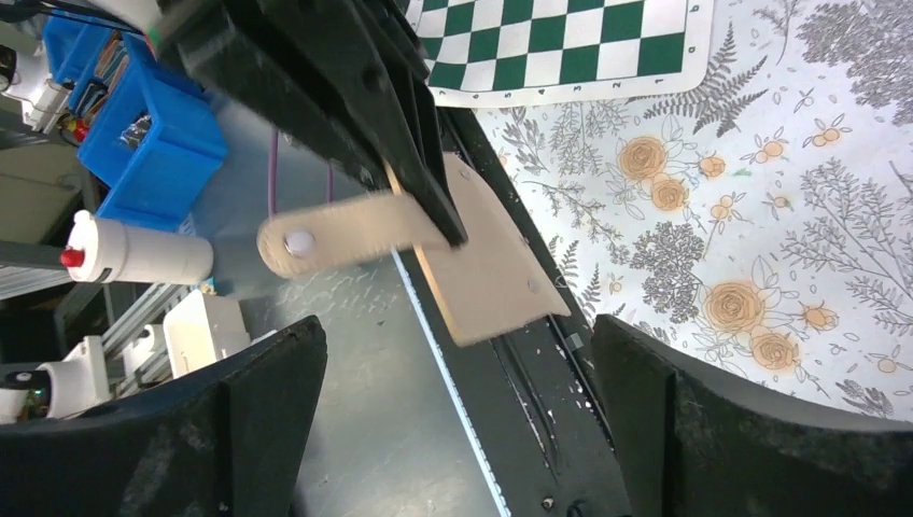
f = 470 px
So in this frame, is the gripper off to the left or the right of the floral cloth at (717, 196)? left
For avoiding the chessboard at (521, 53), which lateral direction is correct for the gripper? left
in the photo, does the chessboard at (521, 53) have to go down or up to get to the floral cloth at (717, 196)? down
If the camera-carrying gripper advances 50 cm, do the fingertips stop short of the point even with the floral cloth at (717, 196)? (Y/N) N
